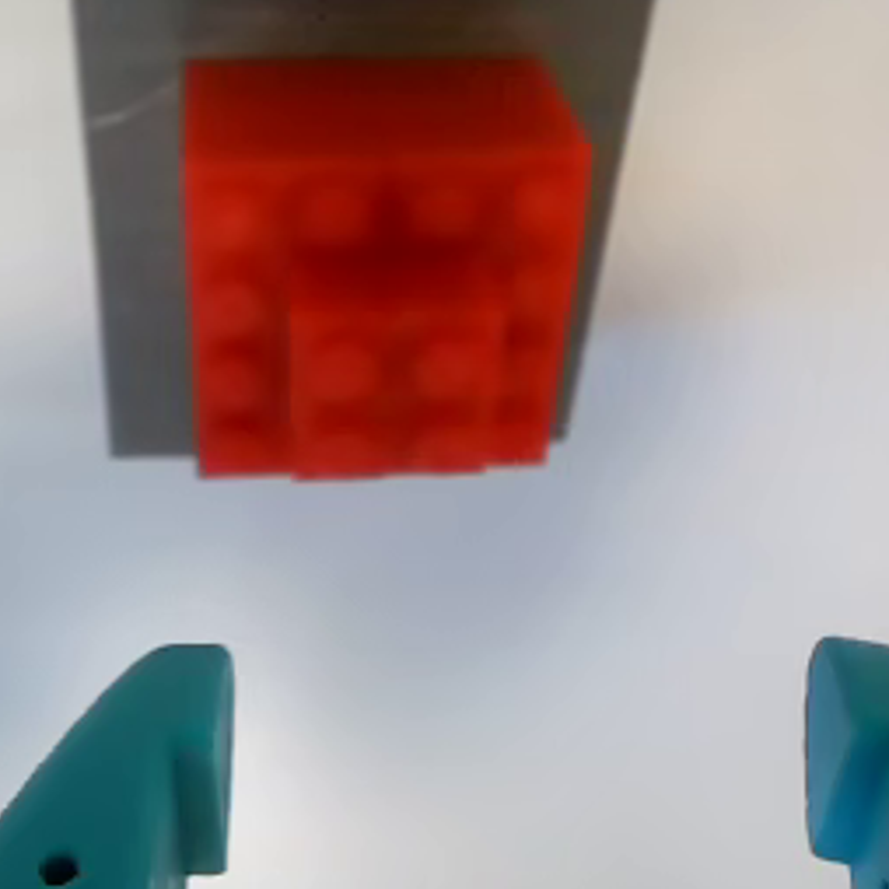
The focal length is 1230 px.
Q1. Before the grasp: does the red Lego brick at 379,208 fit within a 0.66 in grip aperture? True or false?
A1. false

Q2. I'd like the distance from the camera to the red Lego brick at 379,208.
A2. 3.4 in

